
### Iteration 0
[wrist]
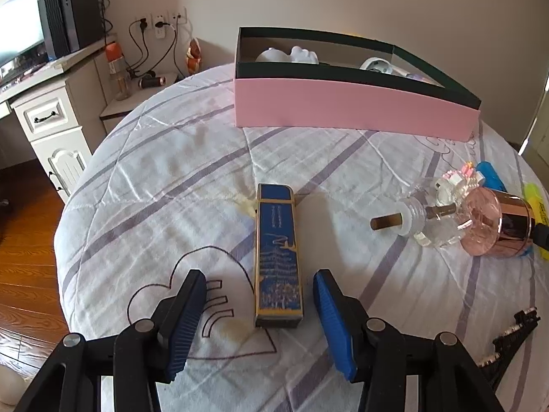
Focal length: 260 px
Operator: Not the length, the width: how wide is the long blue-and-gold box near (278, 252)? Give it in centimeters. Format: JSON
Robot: {"result_cm": 1.9}

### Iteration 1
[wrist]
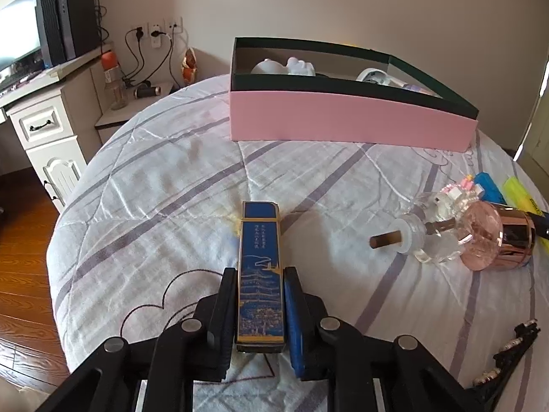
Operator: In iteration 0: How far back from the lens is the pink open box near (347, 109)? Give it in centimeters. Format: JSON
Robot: {"result_cm": 21.2}
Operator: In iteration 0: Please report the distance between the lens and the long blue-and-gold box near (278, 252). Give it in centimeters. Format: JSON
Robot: {"result_cm": 11.8}
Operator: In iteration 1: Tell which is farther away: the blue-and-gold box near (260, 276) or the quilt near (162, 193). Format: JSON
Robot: {"result": "quilt"}
